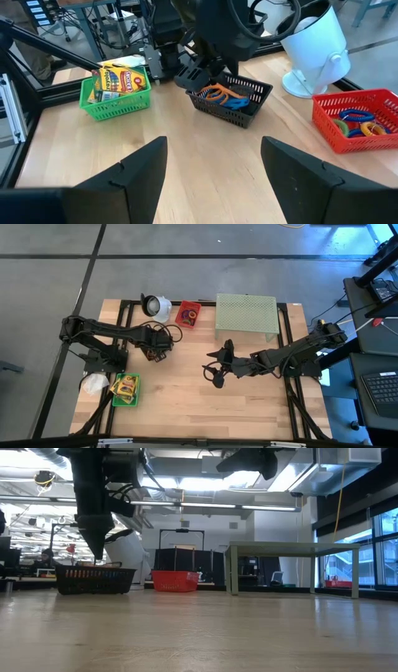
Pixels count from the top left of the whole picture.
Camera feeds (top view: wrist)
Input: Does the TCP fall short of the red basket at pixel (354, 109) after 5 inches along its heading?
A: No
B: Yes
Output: B
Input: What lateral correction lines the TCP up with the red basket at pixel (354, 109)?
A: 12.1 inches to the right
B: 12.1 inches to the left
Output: A
